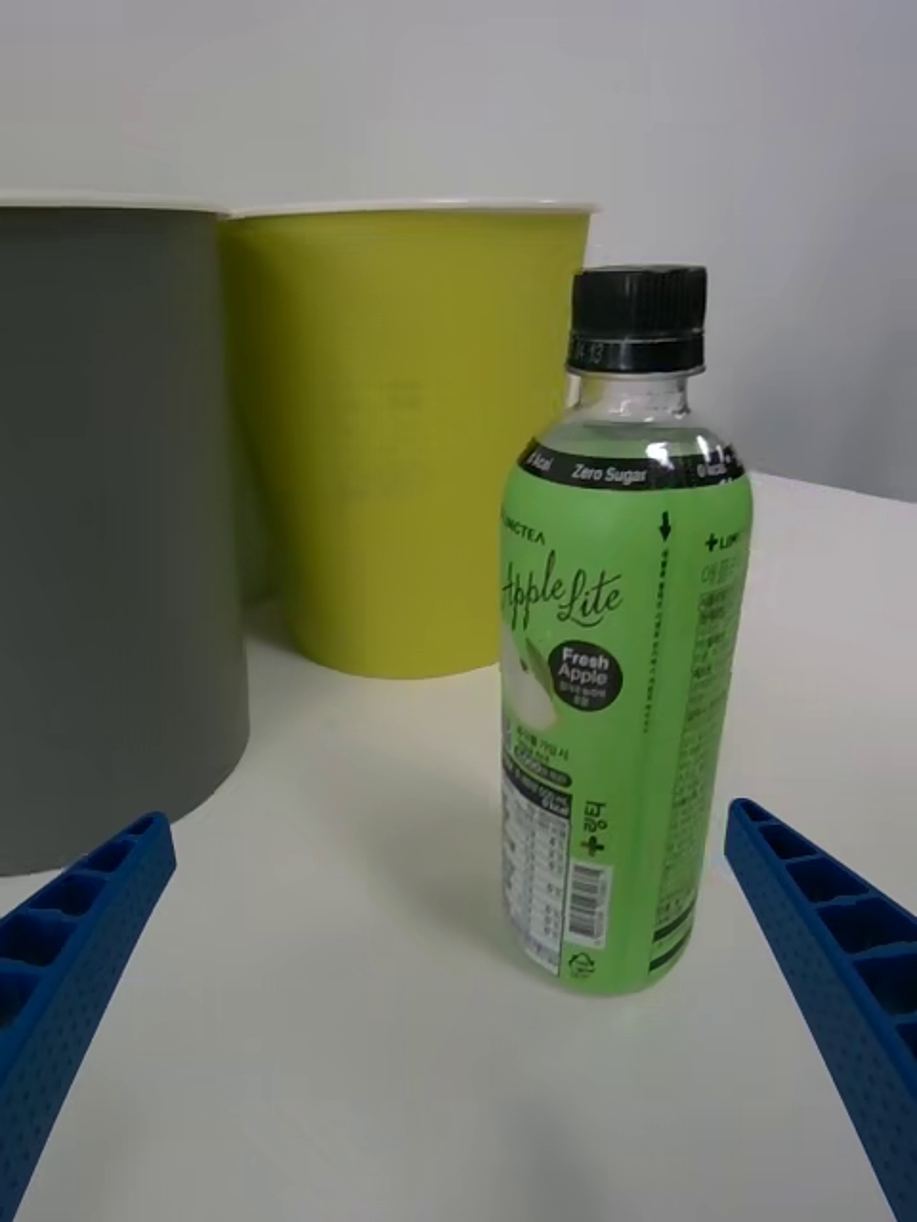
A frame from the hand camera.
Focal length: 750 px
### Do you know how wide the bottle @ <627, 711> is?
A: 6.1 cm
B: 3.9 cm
A

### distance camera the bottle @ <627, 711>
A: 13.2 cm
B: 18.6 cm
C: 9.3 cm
B

